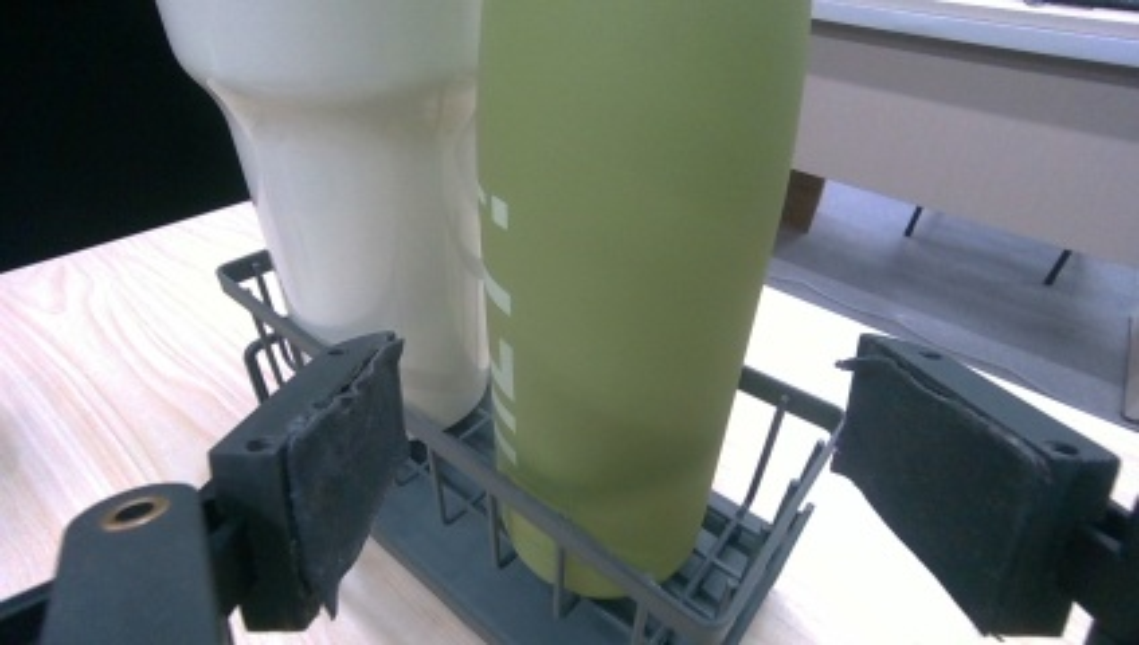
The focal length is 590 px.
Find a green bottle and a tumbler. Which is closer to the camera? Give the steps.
Green bottle: pixel (632, 270), depth: about 11.4 cm
Tumbler: pixel (350, 173), depth: about 17.0 cm
Comparison: 11.4 < 17.0
Closer: green bottle
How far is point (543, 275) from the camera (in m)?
0.12
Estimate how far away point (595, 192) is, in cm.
10.8
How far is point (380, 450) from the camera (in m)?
0.09
